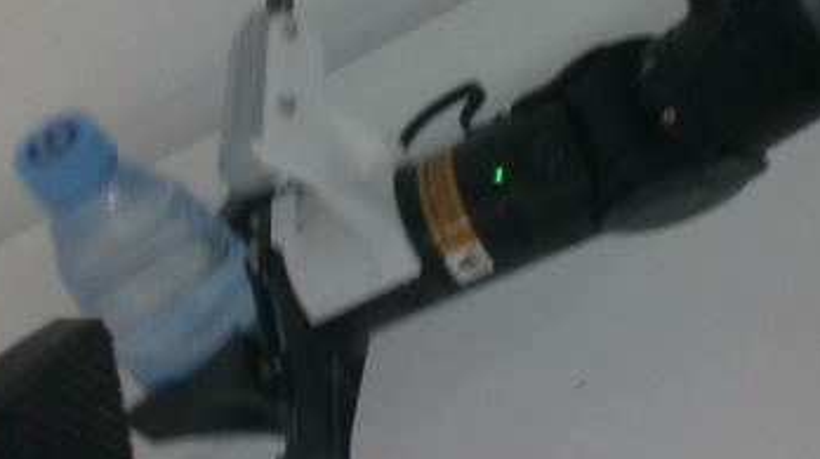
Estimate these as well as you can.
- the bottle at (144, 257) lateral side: left
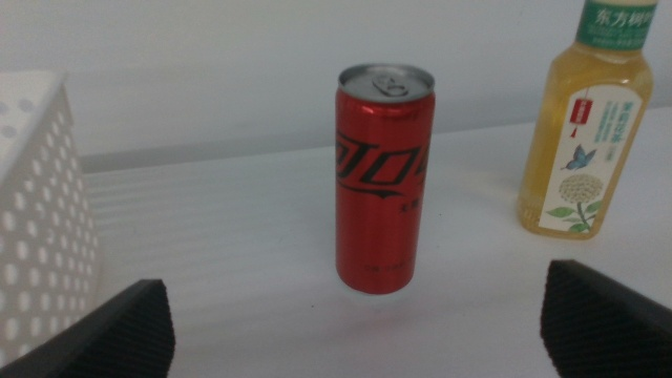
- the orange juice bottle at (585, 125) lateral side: right
